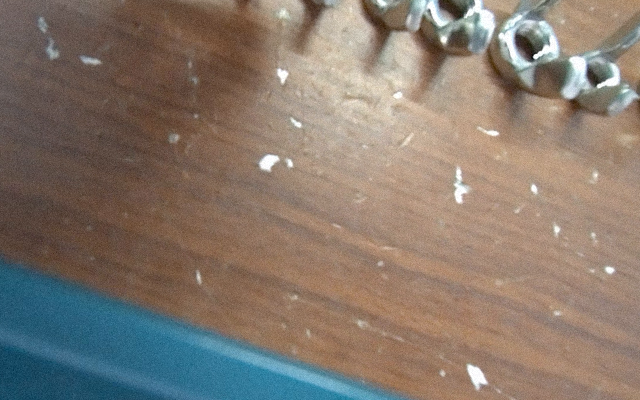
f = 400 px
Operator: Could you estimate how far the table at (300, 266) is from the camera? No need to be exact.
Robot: 110 millimetres
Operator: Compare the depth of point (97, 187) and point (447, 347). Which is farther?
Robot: Point (447, 347)
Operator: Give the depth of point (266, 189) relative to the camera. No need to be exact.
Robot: 110 millimetres
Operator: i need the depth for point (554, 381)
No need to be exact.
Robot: 129 millimetres
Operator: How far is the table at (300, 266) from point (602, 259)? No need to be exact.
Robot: 98 millimetres
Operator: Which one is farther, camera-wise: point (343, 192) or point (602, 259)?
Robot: Point (602, 259)
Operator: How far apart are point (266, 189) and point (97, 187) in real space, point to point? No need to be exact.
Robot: 45 millimetres
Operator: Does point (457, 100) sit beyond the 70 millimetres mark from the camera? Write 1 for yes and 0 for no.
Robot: 1
